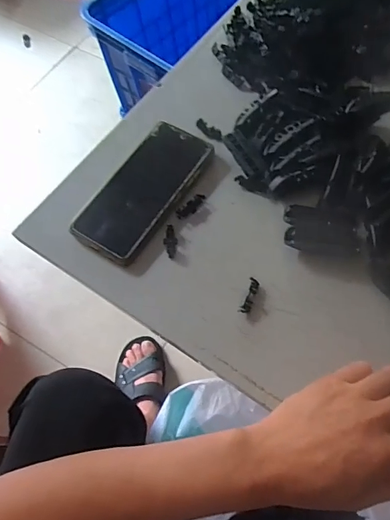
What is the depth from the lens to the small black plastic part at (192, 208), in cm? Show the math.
Opposite edges: (177, 218), (205, 195)
True span parallel to the image plane ≈ 3.8 cm
Span in the image = √((205 - 177)² + (218 - 195)²) = 36 px
Focal length ≈ 420 px
Distance from the camera = focal length · true span / span in the image = 420 · 3.8 / 36 = 44.3 cm
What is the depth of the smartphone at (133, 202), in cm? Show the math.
Opposite edges: (188, 132), (94, 251)
True span parallel to the image plane ≈ 15.9 cm
Span in the image = √((188 - 94)² + (251 - 132)²) = 152 px
Distance from the camera = focal length · true span / span in the image = 420 · 15.9 / 152 = 43.9 cm
